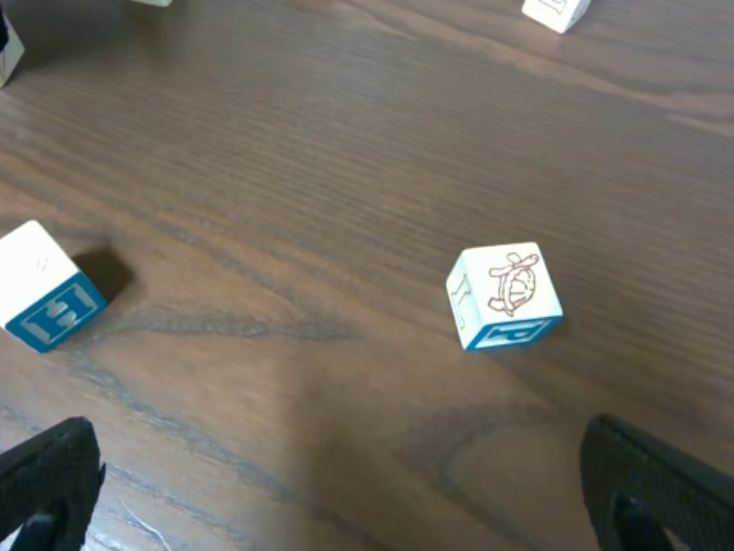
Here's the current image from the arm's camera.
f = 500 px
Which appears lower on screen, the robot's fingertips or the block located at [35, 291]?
the robot's fingertips
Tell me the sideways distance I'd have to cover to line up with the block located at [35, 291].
left by 10.1 centimetres
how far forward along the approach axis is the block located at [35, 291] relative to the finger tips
7.7 centimetres
